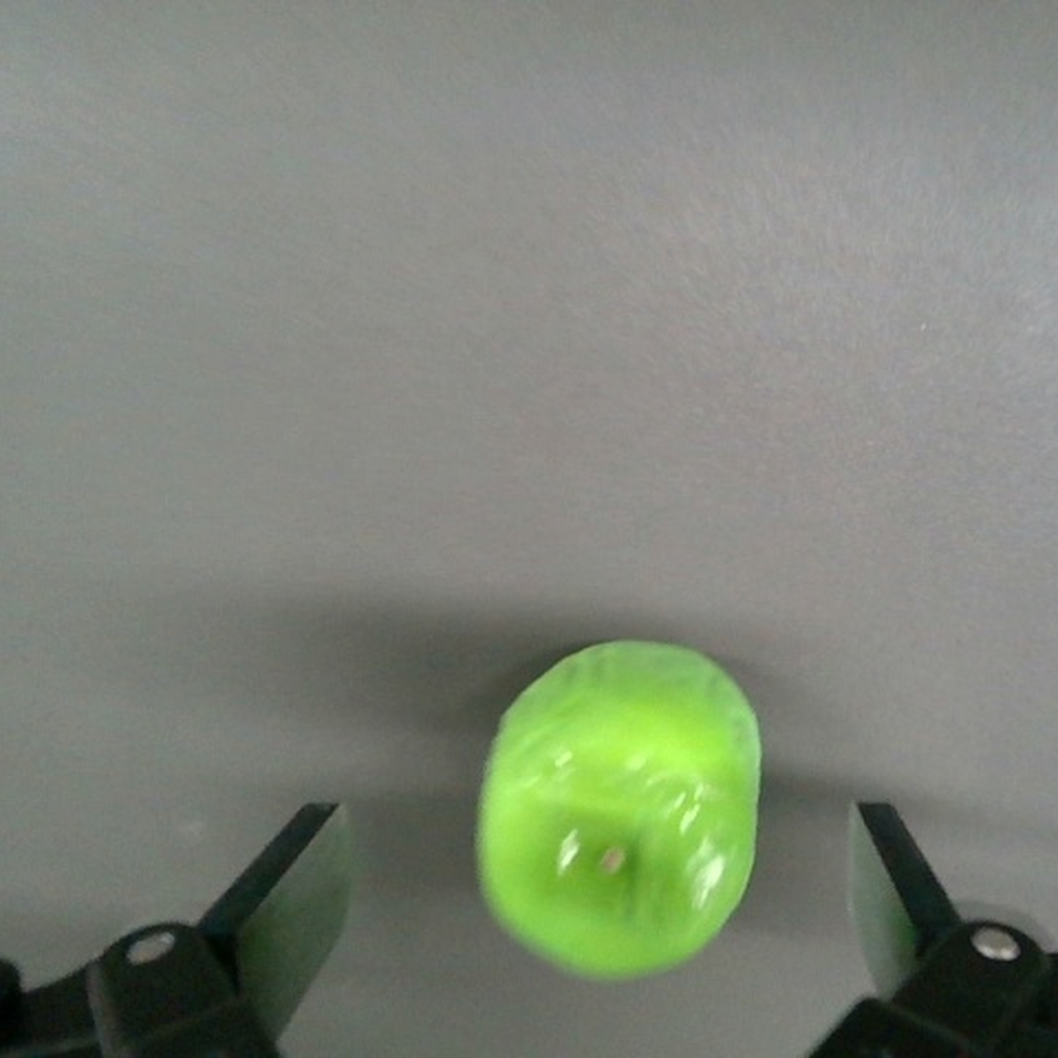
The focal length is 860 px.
The true width of the apple is 5.8 centimetres.
